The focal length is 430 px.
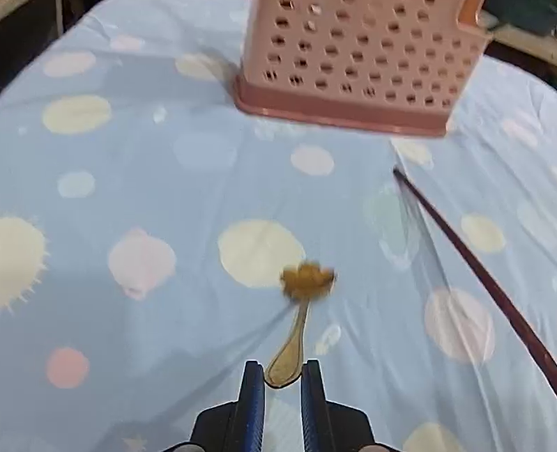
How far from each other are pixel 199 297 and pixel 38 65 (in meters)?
0.287

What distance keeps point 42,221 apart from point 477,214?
28.3 cm

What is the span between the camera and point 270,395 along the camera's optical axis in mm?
174

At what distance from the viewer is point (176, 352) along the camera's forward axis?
7.04 inches

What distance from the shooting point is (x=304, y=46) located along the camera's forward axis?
0.284 metres

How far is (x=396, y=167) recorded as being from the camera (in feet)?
0.991

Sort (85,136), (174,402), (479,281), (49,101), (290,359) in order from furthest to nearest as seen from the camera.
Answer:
(49,101), (85,136), (479,281), (290,359), (174,402)

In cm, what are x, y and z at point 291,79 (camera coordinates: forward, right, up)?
(30.1, 0.9, 10.8)

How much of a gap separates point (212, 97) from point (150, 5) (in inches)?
9.38

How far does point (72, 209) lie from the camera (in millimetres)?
223

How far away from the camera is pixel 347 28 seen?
10.60 inches

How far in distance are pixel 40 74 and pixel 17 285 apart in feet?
0.734

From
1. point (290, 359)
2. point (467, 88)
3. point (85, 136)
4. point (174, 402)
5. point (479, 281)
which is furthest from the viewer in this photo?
point (467, 88)

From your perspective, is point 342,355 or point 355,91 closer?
point 342,355

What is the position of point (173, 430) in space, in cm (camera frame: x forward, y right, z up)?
(15.5, -4.3, -8.1)

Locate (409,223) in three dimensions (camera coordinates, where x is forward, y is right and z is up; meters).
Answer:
(0.263, 0.083, 0.002)

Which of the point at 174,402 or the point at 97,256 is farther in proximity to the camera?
the point at 97,256

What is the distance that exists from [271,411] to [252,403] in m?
0.079

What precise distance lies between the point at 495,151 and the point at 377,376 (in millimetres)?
267

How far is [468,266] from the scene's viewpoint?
0.813ft

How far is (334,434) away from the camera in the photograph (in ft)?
0.274

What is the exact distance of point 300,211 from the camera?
0.832 feet
